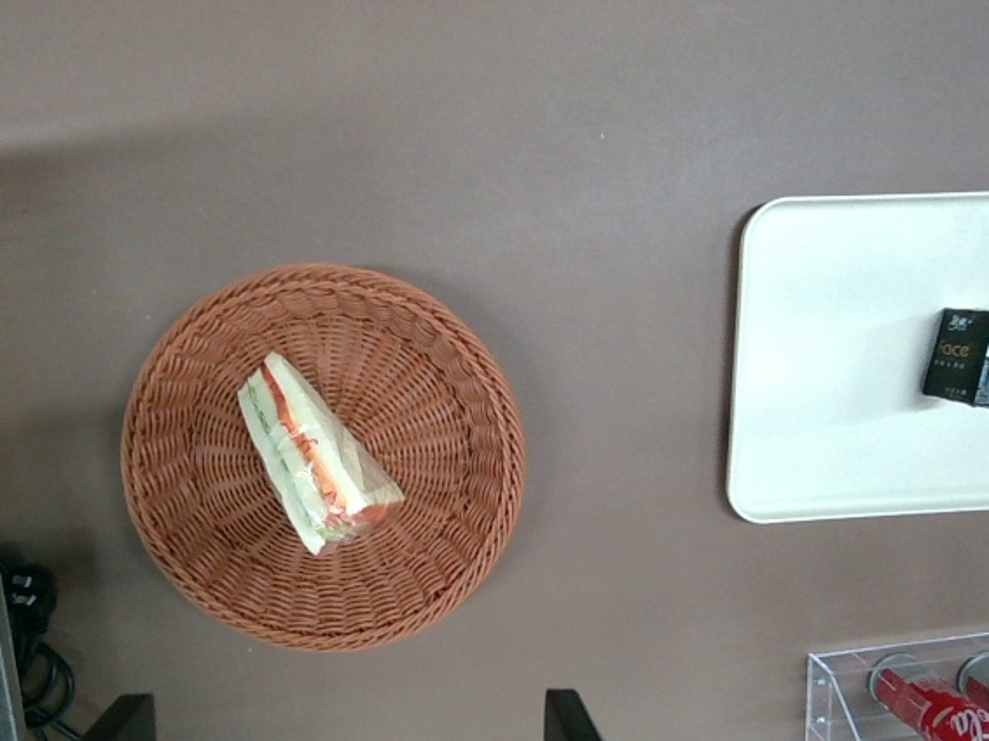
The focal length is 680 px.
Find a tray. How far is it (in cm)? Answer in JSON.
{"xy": [834, 350], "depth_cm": 55.5}
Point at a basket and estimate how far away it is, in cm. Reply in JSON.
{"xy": [460, 350], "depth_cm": 47.8}
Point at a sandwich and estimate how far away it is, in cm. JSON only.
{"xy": [317, 455], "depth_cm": 44.2}
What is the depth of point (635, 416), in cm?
55.7
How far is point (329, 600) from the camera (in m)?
0.548
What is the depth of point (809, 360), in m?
0.556
